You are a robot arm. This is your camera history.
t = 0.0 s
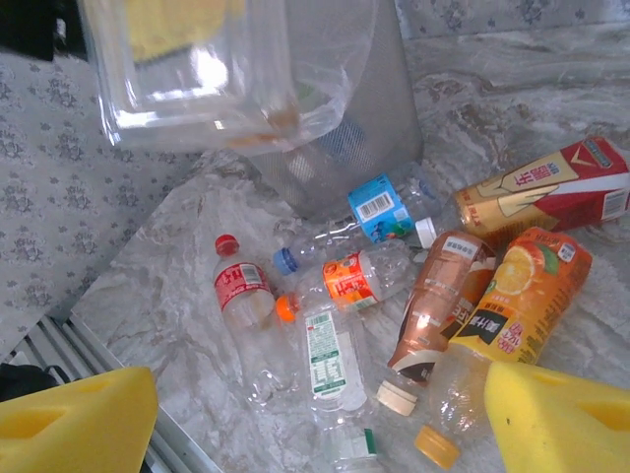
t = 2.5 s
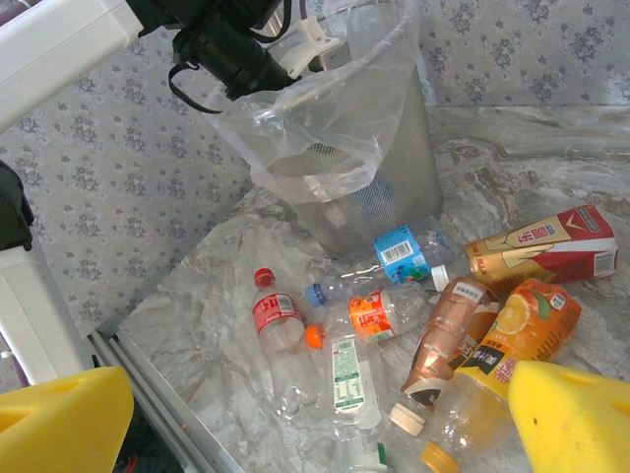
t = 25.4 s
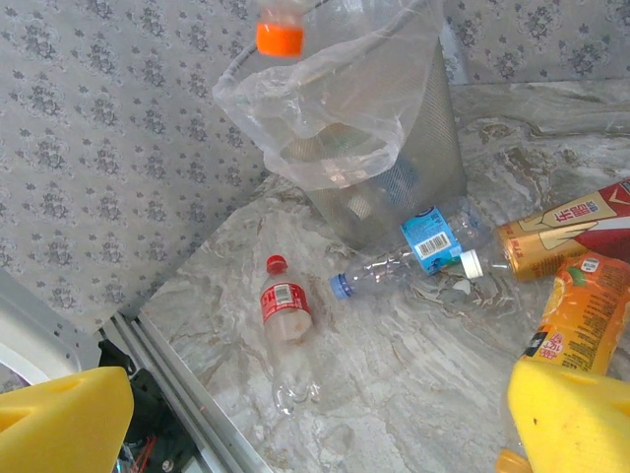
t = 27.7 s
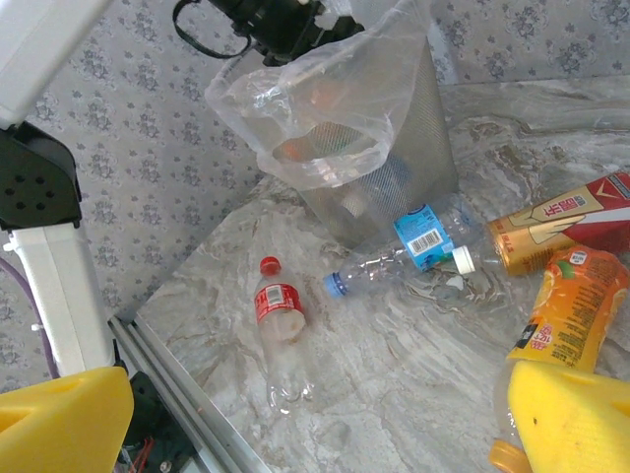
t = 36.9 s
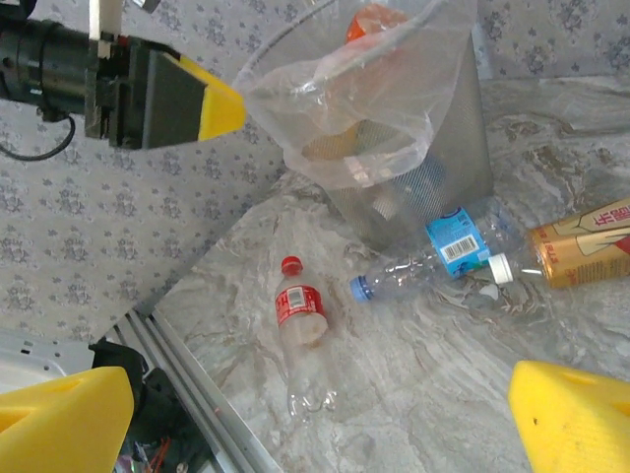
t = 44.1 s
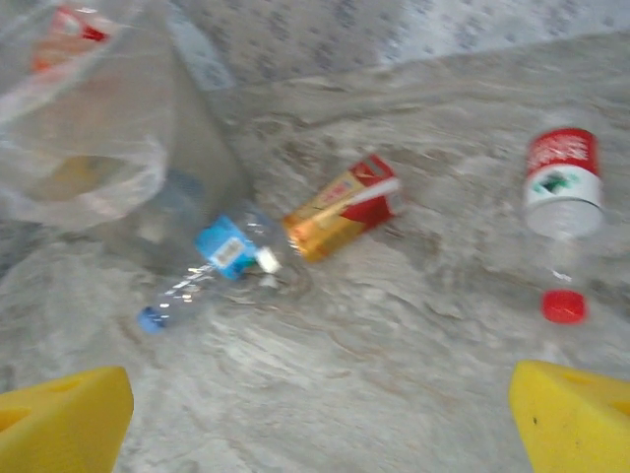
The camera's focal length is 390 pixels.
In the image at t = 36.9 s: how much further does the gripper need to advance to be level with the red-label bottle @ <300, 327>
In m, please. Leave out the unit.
0.314
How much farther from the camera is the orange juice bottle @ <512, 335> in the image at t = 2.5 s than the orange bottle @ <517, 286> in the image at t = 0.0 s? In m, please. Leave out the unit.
0.050
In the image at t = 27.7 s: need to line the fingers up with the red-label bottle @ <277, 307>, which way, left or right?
left
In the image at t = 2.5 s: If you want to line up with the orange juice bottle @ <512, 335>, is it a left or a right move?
right
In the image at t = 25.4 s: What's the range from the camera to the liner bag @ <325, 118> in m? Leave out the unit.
0.343
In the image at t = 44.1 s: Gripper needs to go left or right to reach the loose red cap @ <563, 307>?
right
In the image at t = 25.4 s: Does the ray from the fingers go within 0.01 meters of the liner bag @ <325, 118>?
no
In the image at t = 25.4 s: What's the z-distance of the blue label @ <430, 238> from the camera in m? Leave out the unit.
0.436
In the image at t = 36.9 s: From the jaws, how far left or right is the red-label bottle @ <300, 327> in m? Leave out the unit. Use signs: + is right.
-0.019
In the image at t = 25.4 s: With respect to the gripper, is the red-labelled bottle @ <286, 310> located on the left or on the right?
left
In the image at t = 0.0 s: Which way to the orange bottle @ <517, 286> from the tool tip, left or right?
right
